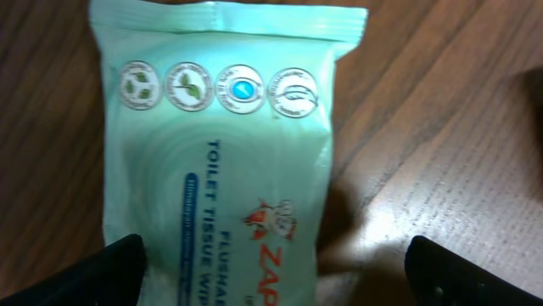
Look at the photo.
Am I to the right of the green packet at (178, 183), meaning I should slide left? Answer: yes
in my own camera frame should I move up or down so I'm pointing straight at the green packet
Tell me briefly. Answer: Camera frame says up.
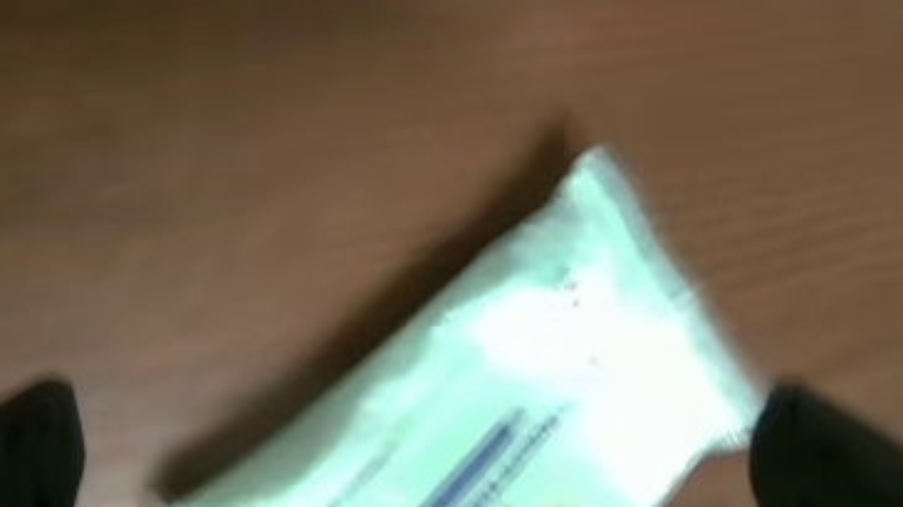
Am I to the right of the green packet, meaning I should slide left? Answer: no
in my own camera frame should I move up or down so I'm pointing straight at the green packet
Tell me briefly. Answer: Camera frame says down.
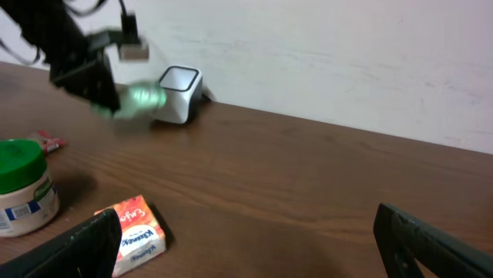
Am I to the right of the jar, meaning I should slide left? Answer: yes
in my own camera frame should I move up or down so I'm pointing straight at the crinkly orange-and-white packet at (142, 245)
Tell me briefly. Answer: Camera frame says down.
